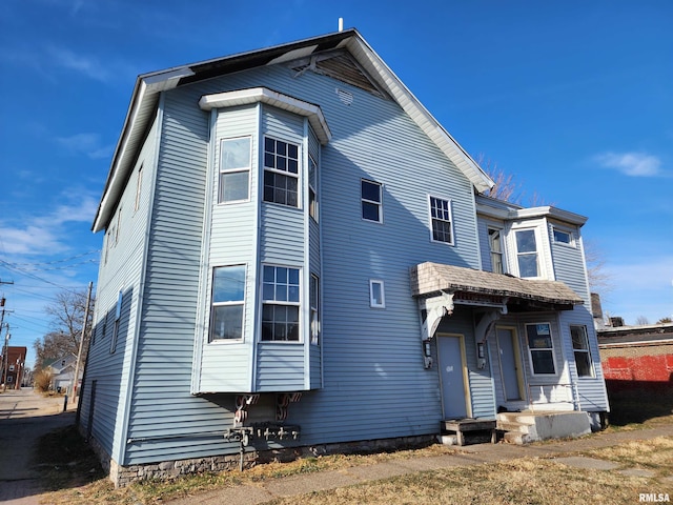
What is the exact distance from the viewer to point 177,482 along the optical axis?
7.57 metres

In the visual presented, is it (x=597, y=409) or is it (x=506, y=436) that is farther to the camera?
(x=597, y=409)

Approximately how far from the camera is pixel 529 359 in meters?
14.0

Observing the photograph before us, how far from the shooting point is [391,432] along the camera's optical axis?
415 inches

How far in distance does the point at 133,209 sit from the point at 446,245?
876 centimetres

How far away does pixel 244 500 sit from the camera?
6.56 m

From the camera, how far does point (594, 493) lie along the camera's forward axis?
6.49m

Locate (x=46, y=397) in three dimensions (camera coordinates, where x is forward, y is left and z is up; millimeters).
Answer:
(43594, 28993, -14470)

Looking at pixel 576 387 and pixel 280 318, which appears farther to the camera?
pixel 576 387

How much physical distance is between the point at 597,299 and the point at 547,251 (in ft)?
20.0

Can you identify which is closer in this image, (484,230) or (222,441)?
(222,441)

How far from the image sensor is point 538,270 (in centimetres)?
1475

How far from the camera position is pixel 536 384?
13734 mm

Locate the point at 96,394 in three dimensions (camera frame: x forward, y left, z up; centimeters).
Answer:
(1248, 689, -405)

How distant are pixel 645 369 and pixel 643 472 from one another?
14.3 m

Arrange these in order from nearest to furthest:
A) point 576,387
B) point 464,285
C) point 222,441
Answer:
1. point 222,441
2. point 464,285
3. point 576,387

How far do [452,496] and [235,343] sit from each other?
14.9ft

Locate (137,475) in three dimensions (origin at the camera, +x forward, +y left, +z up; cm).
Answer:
(751, 343, -383)

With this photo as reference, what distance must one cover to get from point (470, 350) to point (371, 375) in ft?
11.6

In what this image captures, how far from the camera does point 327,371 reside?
390 inches

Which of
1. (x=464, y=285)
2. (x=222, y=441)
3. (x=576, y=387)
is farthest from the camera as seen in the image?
(x=576, y=387)

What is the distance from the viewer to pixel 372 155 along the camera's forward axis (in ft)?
41.0

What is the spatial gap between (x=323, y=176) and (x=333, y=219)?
3.85 feet
